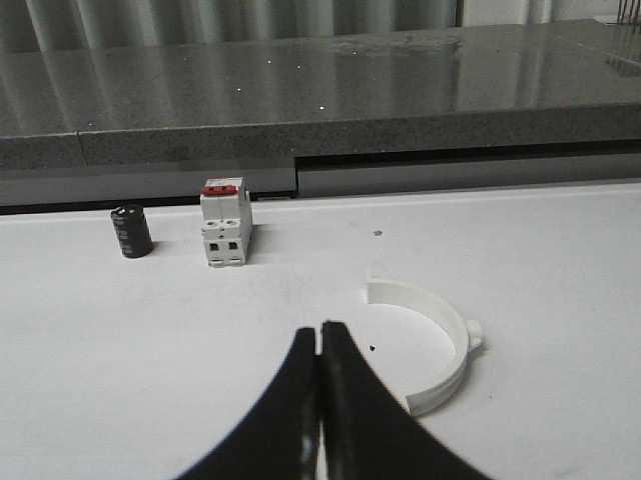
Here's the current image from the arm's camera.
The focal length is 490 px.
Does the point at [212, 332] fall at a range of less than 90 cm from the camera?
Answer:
Yes.
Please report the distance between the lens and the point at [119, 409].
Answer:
About 32.6 cm.
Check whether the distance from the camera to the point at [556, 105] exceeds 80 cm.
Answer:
No.
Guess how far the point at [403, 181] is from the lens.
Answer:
About 59.2 cm.
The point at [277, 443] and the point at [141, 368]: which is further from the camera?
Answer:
The point at [141, 368].
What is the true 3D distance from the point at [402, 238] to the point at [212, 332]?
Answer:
About 21.3 cm.
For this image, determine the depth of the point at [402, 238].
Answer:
About 49.8 cm.
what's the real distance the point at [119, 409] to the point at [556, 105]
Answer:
About 50.9 cm.
